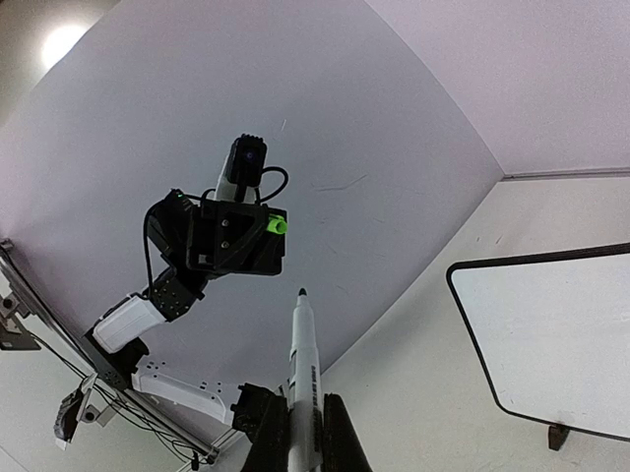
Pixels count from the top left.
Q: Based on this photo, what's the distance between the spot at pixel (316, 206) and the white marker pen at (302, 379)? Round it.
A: about 63 cm
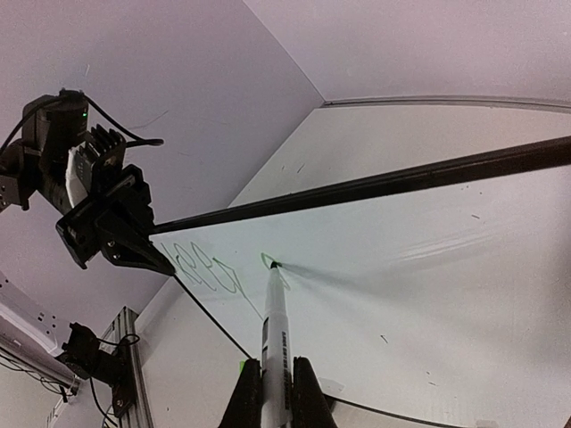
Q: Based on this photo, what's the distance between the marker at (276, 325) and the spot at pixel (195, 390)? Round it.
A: about 38 cm
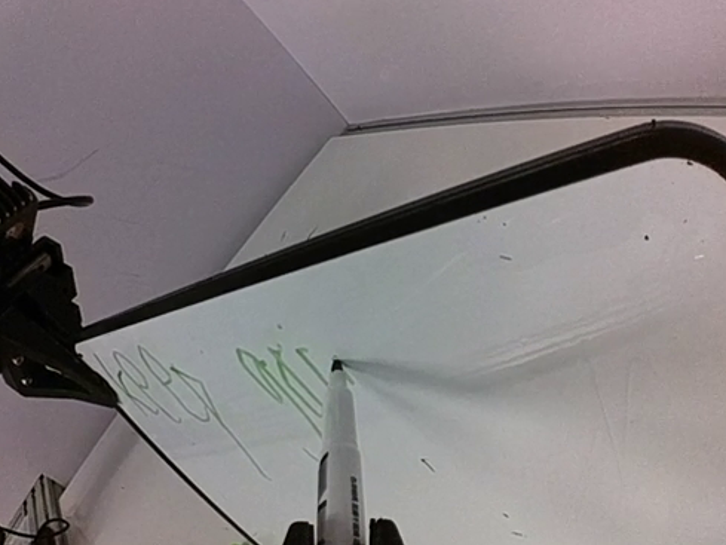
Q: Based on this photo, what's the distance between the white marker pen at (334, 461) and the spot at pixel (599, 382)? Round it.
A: about 6 cm
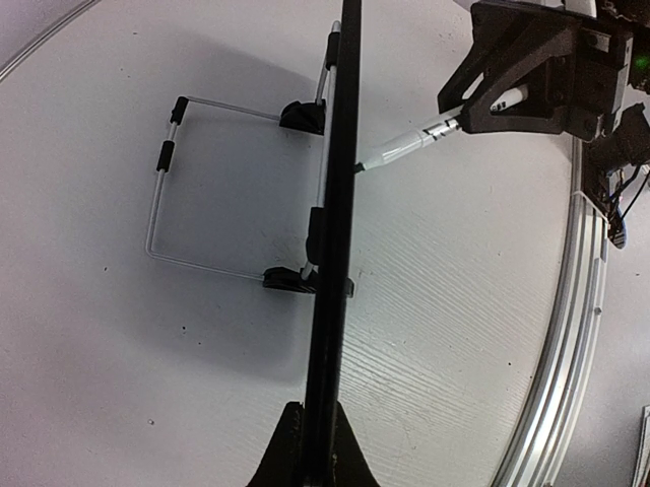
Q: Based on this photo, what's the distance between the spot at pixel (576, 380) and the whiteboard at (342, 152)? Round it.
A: about 45 cm
